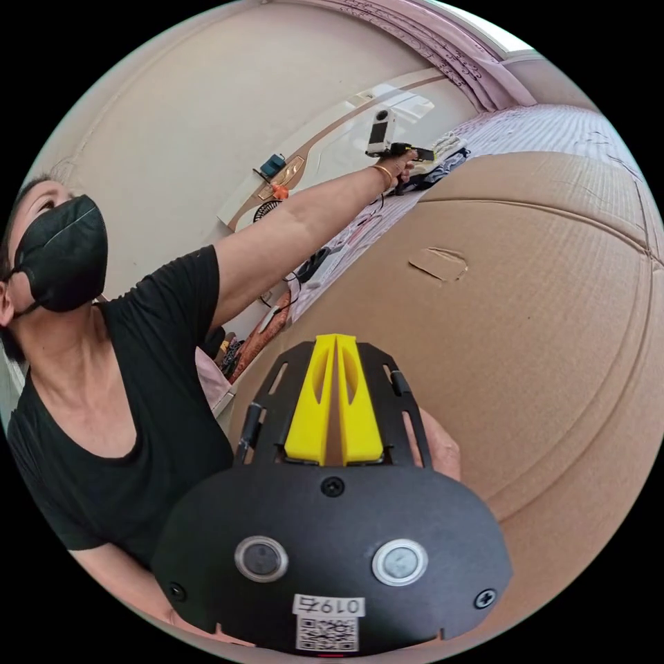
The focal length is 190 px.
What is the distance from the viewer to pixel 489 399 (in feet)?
0.247

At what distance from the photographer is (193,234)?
850mm

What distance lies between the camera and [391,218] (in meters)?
0.394

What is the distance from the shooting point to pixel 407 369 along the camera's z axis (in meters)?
0.129

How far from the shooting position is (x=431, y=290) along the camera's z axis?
156 mm

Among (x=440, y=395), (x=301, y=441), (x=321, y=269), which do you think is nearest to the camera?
(x=301, y=441)

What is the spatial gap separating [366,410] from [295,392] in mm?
31

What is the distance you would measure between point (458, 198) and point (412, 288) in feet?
0.635

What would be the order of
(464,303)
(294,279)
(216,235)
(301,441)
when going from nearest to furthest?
1. (301,441)
2. (464,303)
3. (294,279)
4. (216,235)

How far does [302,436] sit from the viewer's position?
0.209 ft

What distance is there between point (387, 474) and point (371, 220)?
0.616m

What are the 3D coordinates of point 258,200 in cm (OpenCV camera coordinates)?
(-35.3, -65.9, 75.6)

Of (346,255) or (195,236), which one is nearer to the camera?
(346,255)

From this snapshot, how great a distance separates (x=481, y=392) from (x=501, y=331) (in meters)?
0.039

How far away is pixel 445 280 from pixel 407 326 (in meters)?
0.054

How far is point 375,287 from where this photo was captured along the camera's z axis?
9.34 inches

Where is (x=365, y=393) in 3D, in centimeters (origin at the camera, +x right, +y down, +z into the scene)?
(1.4, 2.4, 7.9)

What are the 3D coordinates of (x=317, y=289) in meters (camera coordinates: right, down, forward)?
(-0.037, -0.121, 0.478)

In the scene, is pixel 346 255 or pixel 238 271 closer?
pixel 238 271

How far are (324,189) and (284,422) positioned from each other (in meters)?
0.317

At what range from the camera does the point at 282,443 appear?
0.061 meters

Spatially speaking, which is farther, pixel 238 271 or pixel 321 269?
pixel 321 269

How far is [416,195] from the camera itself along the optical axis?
1.276 ft
